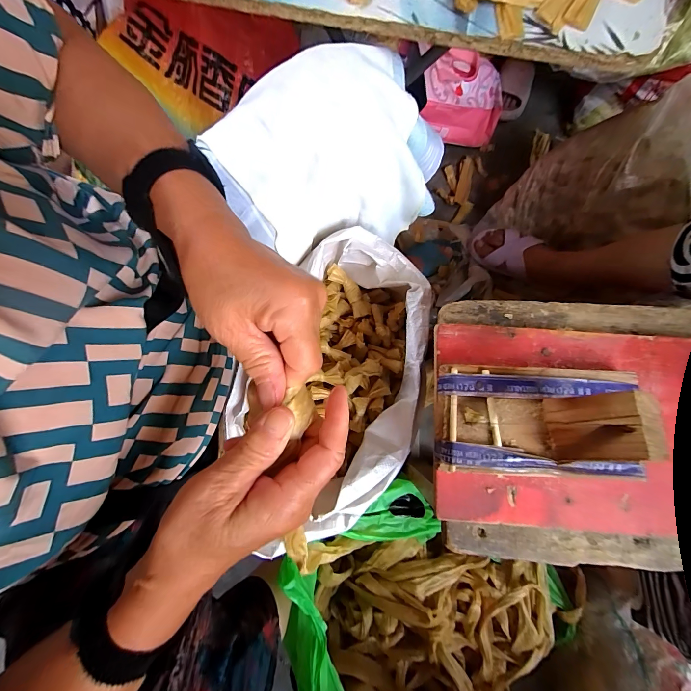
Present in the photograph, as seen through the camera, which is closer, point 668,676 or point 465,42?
point 465,42

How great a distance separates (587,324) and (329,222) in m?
0.301

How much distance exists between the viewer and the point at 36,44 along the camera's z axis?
7.60 inches

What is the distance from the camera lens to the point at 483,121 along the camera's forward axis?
2.571 ft

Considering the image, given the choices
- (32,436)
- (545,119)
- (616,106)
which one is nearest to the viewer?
(32,436)

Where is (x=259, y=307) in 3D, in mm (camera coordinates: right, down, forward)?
(-47, -21, 179)

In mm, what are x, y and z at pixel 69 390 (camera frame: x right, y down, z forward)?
(-198, 32, 233)

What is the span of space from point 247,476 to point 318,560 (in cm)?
36.6

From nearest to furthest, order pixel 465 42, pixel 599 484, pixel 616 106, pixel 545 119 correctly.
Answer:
pixel 599 484, pixel 465 42, pixel 616 106, pixel 545 119

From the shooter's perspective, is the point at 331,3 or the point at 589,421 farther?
the point at 331,3

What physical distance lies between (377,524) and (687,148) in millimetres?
760

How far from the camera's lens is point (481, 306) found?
0.315 metres

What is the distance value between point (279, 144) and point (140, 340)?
0.233m

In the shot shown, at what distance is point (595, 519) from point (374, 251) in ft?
1.126

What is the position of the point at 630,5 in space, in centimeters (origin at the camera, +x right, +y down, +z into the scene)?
(27.5, -32.8, 31.2)

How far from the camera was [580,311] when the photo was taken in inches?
12.34

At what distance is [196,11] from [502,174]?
73.2cm

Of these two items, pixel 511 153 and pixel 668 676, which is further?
pixel 511 153

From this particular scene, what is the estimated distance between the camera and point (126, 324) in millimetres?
256

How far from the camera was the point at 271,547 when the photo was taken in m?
0.413

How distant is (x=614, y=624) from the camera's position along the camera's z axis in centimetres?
50.9

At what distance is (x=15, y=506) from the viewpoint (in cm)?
20.6

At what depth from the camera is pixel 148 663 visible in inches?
7.08
